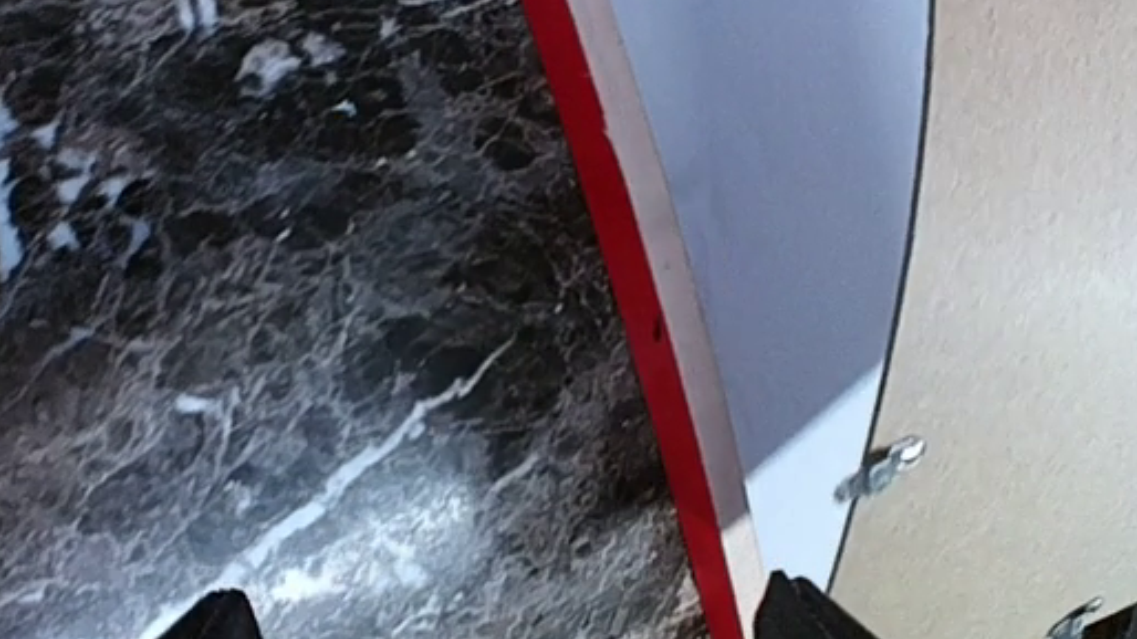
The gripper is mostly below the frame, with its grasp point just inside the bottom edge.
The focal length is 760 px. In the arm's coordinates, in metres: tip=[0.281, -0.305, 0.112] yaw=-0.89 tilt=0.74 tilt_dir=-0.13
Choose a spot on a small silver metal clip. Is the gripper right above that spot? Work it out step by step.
Small silver metal clip: pixel (901, 456)
Where the gripper would land: (285, 474)
Offset right in the image ≈ 0.095 m
Offset up in the image ≈ 0.008 m
Image right, in the arm's axes = (cos(yaw), sin(yaw)) = (cos(-0.89), sin(-0.89)) = (0.629, -0.777)
Image up, in the arm's axes = (-sin(yaw), cos(yaw)) = (0.777, 0.629)
Move = offset right * image right + offset up * image up = 0.095 * (0.629, -0.777) + 0.008 * (0.777, 0.629) = (0.066, -0.069) m
Goal = tip + move = (0.281, -0.305) + (0.066, -0.069) = (0.347, -0.374) m
Distance to move = sqrt(0.066^2 + (-0.069)^2) = 0.095 m
Lined up (within 0.02 m)? 0.095 >= 0.02, so no
